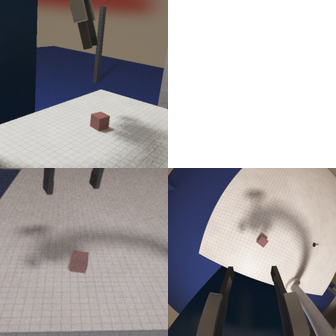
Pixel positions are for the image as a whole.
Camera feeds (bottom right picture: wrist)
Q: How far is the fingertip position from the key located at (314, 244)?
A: 38 cm
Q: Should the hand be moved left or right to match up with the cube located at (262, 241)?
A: Right
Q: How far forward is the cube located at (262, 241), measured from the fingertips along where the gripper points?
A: 15 cm
